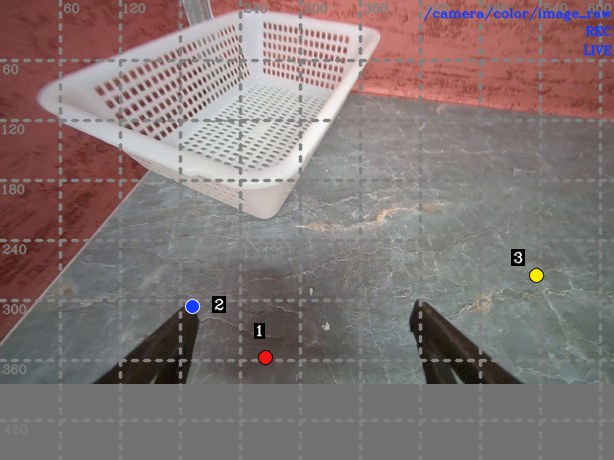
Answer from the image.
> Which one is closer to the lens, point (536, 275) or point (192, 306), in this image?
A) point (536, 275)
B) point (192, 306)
B) point (192, 306)
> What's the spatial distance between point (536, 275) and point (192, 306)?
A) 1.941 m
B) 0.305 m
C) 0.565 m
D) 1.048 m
B) 0.305 m
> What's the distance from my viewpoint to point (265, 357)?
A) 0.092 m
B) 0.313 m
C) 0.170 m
C) 0.170 m
